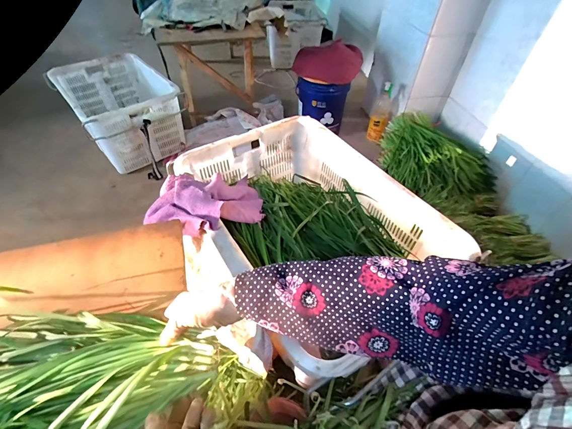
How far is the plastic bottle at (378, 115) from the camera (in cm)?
164.7
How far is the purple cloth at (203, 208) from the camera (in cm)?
72.7
